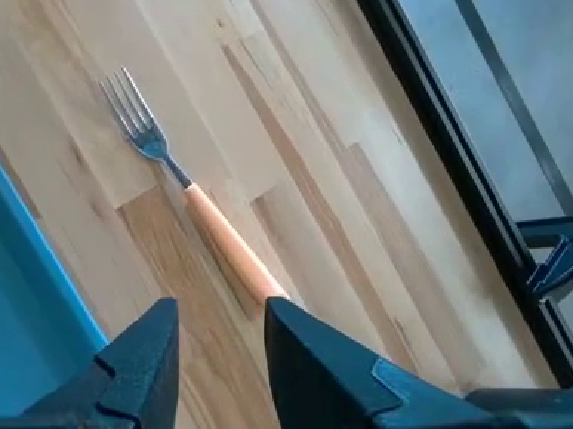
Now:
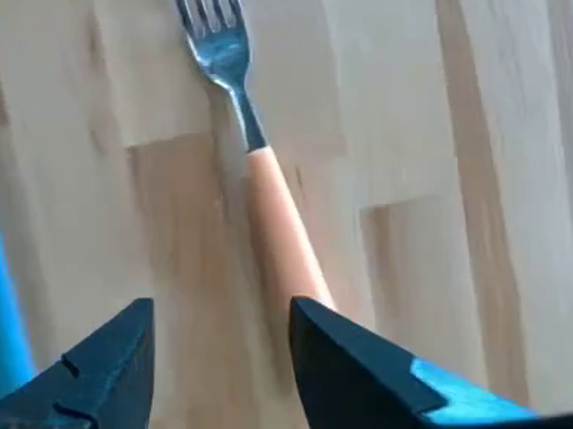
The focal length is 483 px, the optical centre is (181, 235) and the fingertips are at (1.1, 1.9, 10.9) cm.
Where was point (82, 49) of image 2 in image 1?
[71, 159]
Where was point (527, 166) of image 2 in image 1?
[315, 155]
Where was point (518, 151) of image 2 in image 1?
[308, 148]
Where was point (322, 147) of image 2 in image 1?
[218, 176]
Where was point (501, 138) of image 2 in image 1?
[298, 144]
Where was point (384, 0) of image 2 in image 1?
[220, 93]
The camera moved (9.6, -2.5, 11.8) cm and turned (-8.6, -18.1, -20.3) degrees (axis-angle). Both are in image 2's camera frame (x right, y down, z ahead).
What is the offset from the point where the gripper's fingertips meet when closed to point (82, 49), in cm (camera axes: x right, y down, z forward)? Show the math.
In image 1: (71, 159)
Lens distortion: small
With the camera's turn undone = (71, 159) rotated by (8.6, 18.1, 20.3) degrees = (269, 77)
Shift in x = 269 - 82 = 187 px
Pixels from centre = 269 - 181 = 88 px
Depth = (focal length * move right - pixels from centre * move ahead) / shift = (483 * 9.6 - 88 * 11.8) / 187 = (4636.8 - 1038.4) / 187 = 3598.4 / 187 = 19.2 cm
Right of the camera = (x - centre x) * depth / focal length = (82 - 181) * 19.2 / 483 = -3.9 cm
Down from the camera = (y - centre y) * depth / focal length = (49 - 235) * 19.2 / 483 = -7.4 cm
Offset = (right, down, depth) - fingertips = (-3.9, -7.4, 19.2) - (1.1, 1.9, 10.9) = (-5.0, -9.3, 8.3) cm
Between the fingers? no
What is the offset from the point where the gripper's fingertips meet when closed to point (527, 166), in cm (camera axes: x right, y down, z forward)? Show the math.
In image 1: (315, 155)
Lens distortion: small, but the shift is too small to rely on once the turn is undone
Depth: about 20.1 cm
Right of the camera: about 14.6 cm
Down from the camera: about -2.9 cm
Offset = (right, down, depth) - fingertips = (14.6, -2.9, 20.1) - (1.1, 1.9, 10.9) = (13.5, -4.8, 9.2) cm
Between the fingers? no
